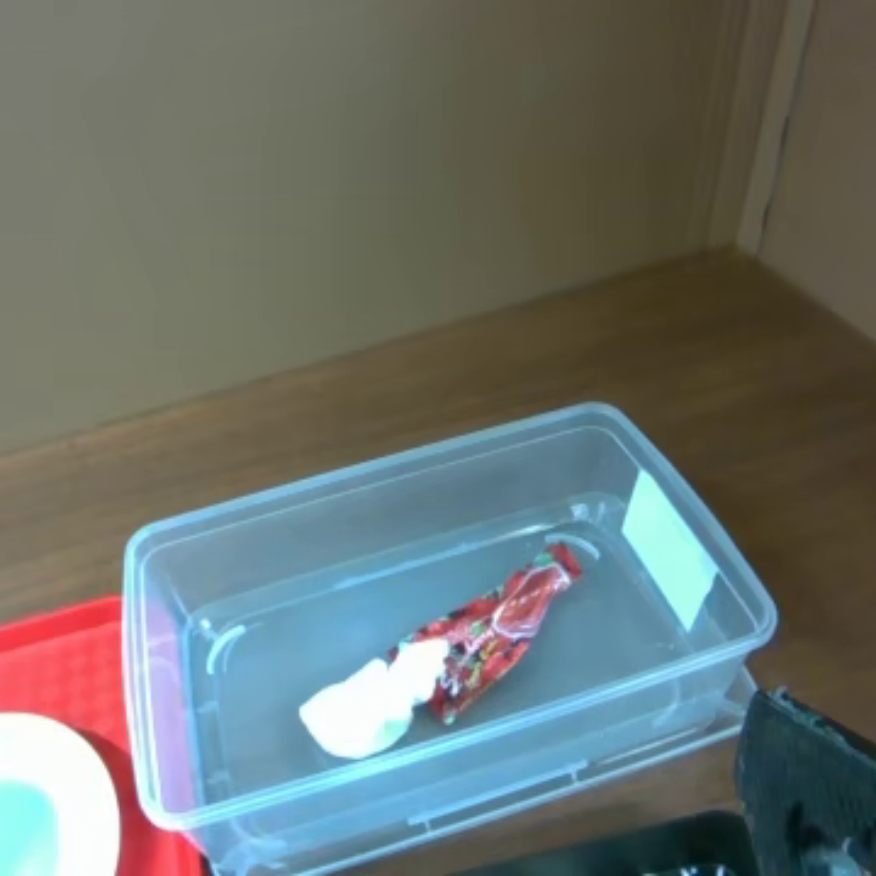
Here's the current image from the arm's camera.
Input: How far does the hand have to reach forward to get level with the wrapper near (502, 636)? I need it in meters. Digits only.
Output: 0.313
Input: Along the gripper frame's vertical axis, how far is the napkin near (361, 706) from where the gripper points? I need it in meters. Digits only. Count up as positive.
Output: -0.244
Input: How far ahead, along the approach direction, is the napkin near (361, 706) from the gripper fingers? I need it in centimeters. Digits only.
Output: 26.0
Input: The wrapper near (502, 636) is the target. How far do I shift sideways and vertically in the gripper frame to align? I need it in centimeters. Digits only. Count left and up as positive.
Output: (-8.5, -23.8)
